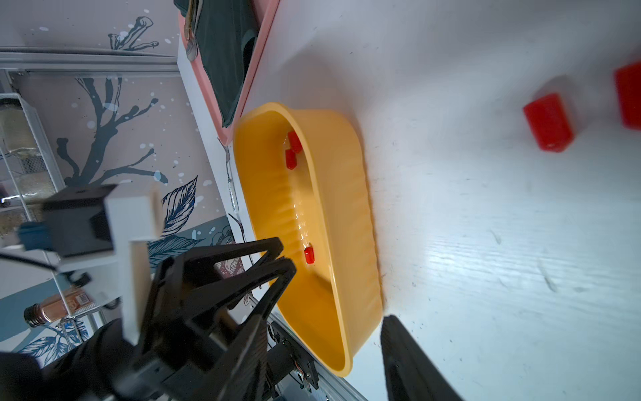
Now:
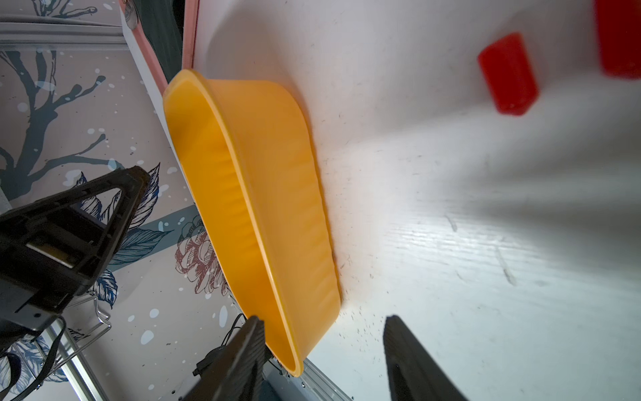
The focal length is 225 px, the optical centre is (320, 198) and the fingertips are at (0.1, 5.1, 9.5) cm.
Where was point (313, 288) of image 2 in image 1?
[362, 291]
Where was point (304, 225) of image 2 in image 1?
[358, 234]
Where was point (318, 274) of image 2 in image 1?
[366, 279]
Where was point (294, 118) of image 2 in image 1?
[353, 143]
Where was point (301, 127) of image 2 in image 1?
[357, 151]
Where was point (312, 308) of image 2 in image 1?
[360, 310]
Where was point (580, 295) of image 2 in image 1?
[616, 300]
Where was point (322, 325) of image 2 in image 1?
[368, 328]
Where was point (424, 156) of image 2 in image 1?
[471, 179]
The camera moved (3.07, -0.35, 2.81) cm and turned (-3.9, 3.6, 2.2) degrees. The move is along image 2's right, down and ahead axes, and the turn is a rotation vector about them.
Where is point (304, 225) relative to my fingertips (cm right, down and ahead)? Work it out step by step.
Match in image 1: (358, 234)
Lens distortion: small
Without the rotation = (358, 234) rotated by (3.9, -3.6, -2.2) degrees = (344, 217)
Parallax in x = 344 − 304 = 40 px
Pixels from centre = 344 − 320 = 24 px
Depth = (focal length × move right − pixels from centre × move ahead) / parallax = (225 × 3.07 − 24 × 2.81) / 40 = (690.75 − 67.44) / 40 = 623.31 / 40 = 15.6 cm
Right of the camera ≈ -1.1 cm
Down from the camera ≈ 1.7 cm
Offset = (right, down, depth) − fingertips = (-1.1, 1.7, 15.6) − (0.1, 5.1, 9.5) = (-1.2, -3.4, 6.1) cm
Would closing now pinch that exact spot? no
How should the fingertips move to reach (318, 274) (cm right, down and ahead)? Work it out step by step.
Match in image 1: (366, 279)
Lens distortion: small
Without the rotation = (366, 279) rotated by (3.9, -3.6, -2.2) degrees = (353, 260)
Parallax in x = 353 − 318 = 35 px
Pixels from centre = 353 − 320 = 33 px
Depth = (focal length × move right − pixels from centre × move ahead) / parallax = (225 × 3.07 − 33 × 2.81) / 35 = (690.75 − 92.73) / 35 = 598.02 / 35 = 17.1 cm
Right of the camera ≈ -0.1 cm
Down from the camera ≈ 5.4 cm
Offset = (right, down, depth) − fingertips = (-0.1, 5.4, 17.1) − (0.1, 5.1, 9.5) = (-0.2, 0.3, 7.6) cm
Would closing now pinch that exact spot? no
